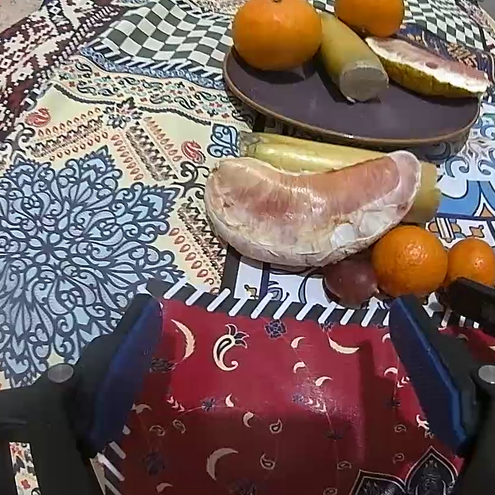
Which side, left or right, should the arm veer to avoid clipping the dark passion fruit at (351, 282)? Left.
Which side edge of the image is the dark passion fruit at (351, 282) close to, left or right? Right.
